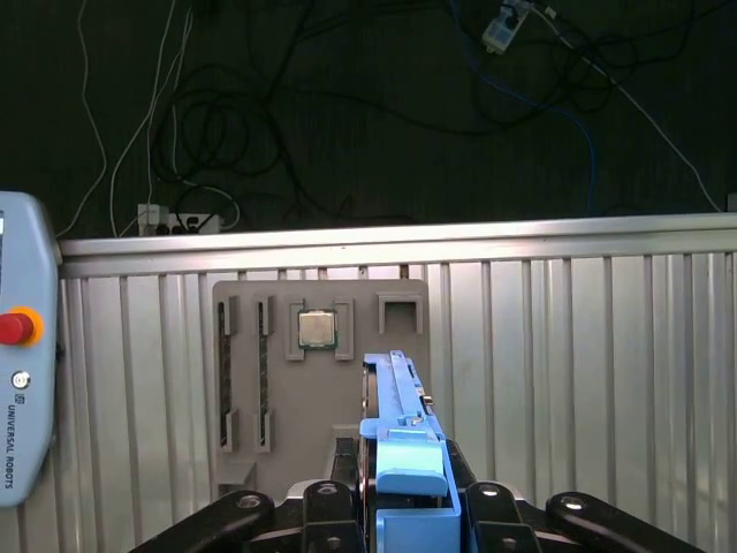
Input: What's the z-distance of the spot at pixel <126, 138> from the camera?
Output: Estimated at 1.29 metres.
Input: More than 0.2 metres between the camera and the square chip? (yes/no)
Output: Yes.
Input: How far off is the spot at pixel <274, 74> from whoever took this picture?
Output: Its depth is about 1.27 metres.
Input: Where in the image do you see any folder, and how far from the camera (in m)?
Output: I can't tell, because I don't see any folder.
Input: I need to know if the power strip at <174, 220> is closer than 1 metre to the camera. (yes/no)
Output: No.
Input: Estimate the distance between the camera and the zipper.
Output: This photo doesn't show any zipper.
Input: Any idea how far the tray at <312, 403> is from the spot at pixel <320, 444>?
Output: Close to 0.04 metres.
